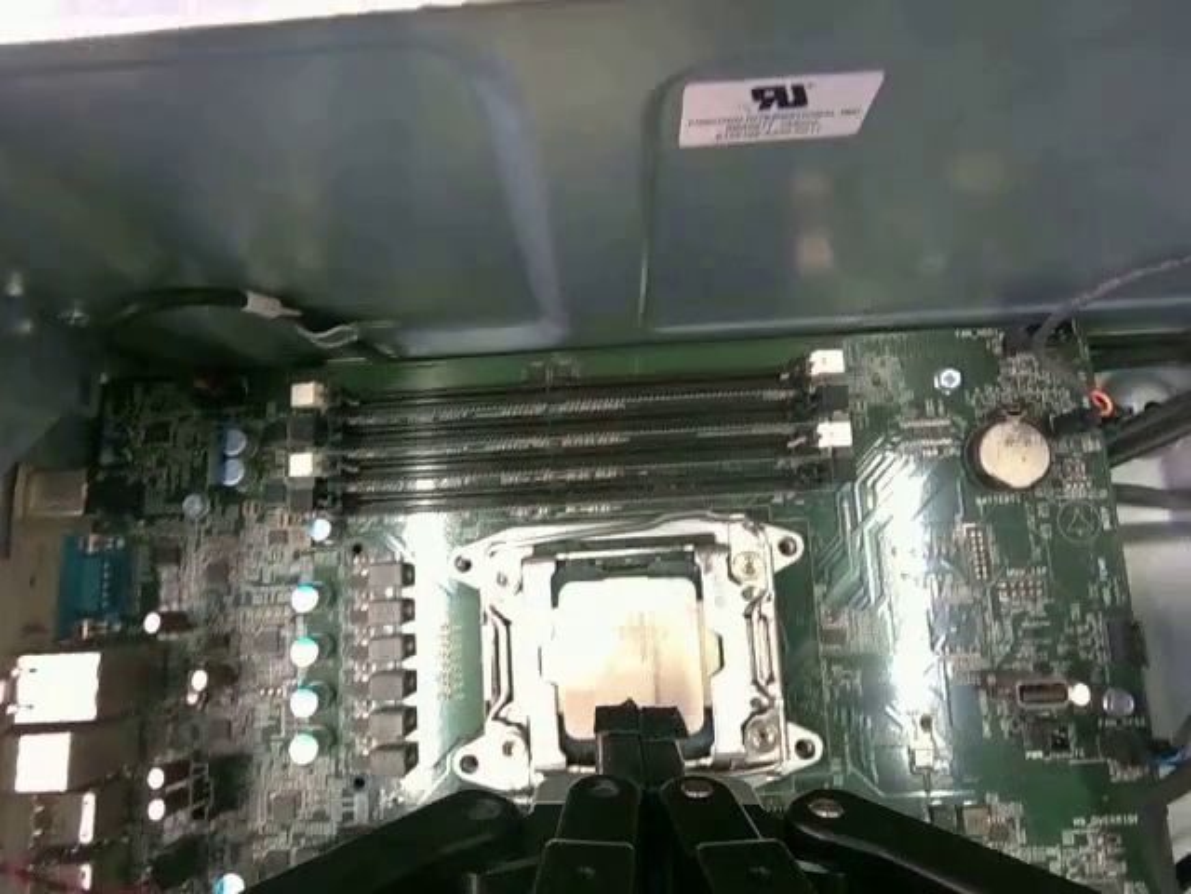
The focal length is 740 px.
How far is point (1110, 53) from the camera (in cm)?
10.9
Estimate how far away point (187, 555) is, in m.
0.224
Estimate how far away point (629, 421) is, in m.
0.222
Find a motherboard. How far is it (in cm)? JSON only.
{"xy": [374, 582], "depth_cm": 21.4}
